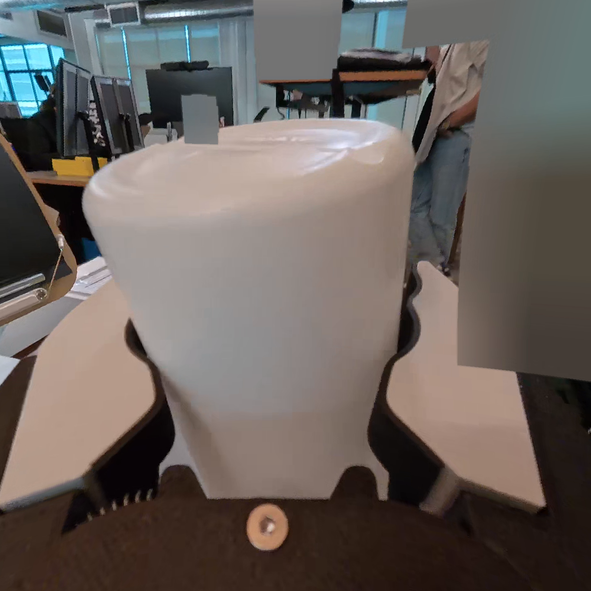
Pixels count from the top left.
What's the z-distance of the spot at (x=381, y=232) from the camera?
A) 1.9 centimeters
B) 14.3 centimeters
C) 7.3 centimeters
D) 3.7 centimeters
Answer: C
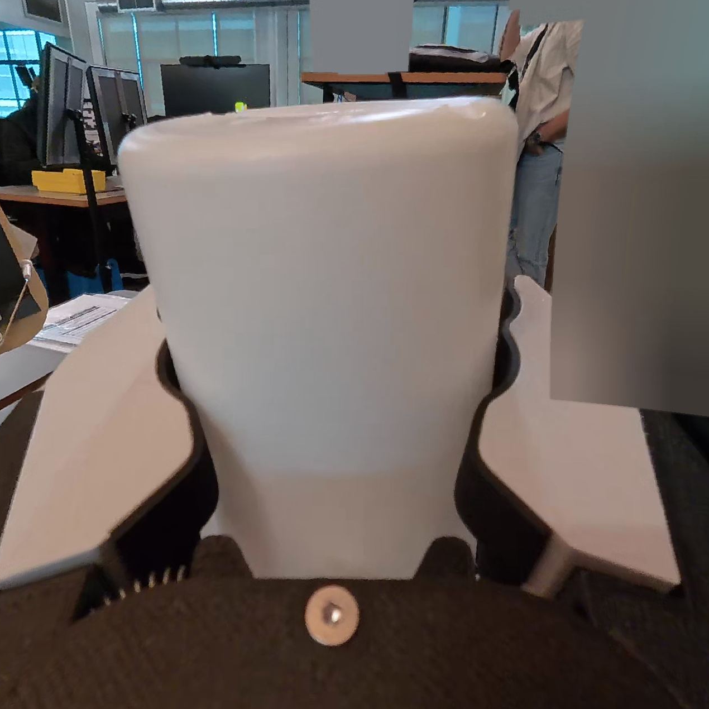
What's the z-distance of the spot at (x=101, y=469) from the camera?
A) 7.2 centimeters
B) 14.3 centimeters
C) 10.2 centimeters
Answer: A
